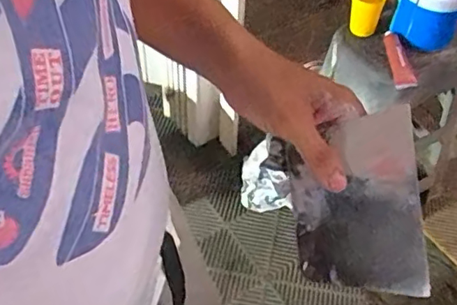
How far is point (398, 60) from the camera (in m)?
1.268
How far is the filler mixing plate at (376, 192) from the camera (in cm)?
43.4
